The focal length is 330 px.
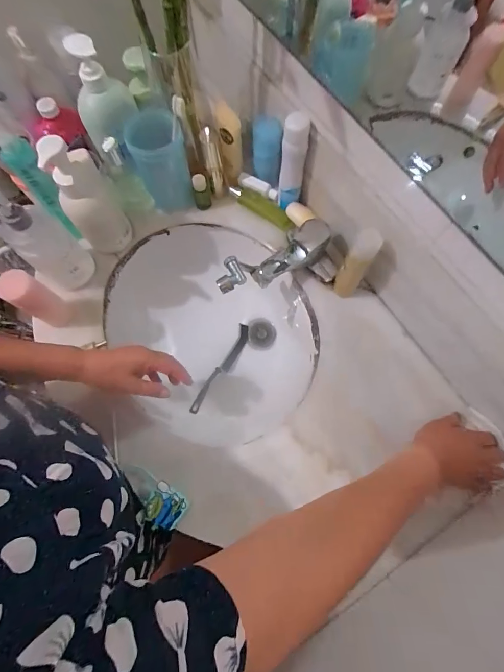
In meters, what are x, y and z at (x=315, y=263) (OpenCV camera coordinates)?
(0.106, -0.122, 0.566)

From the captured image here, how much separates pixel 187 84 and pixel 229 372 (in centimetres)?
49.2

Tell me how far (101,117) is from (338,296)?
46.1 centimetres

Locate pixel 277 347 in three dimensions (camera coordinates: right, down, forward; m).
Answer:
(0.053, 0.025, 0.711)

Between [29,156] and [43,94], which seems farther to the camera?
[43,94]

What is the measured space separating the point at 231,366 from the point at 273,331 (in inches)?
4.70

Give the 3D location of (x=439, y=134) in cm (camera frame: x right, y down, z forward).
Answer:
(41.2, -44.2, 73.8)

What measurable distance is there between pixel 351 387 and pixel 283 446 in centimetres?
14.7

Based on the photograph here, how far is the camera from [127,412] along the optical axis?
51.3 cm

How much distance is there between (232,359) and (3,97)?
559 mm

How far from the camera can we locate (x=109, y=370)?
44.1 centimetres

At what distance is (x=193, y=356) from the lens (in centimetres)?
72.7

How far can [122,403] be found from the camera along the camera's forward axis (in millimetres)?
516

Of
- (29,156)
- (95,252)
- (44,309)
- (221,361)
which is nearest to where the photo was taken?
(29,156)

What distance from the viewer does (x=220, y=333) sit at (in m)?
0.738

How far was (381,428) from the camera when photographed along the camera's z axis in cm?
50.8

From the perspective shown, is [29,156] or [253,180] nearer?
[29,156]

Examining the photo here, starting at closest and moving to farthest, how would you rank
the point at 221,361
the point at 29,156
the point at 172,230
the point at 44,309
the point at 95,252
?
1. the point at 29,156
2. the point at 44,309
3. the point at 95,252
4. the point at 172,230
5. the point at 221,361

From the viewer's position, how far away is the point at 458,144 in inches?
29.10

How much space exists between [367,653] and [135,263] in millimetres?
675

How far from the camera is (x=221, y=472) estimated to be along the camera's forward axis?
0.491 m

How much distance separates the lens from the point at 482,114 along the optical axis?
73.9 centimetres
